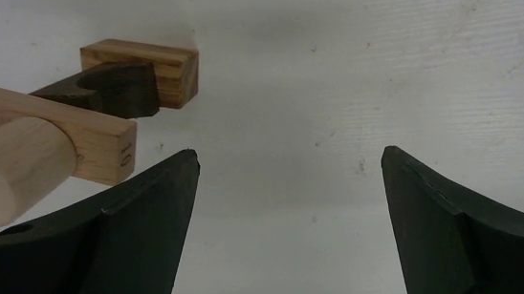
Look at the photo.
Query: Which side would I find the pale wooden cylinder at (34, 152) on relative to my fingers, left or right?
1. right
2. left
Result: 2
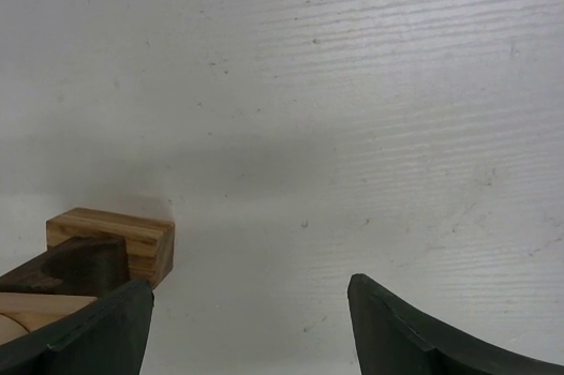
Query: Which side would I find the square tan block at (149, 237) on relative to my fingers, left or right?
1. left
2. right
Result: 1
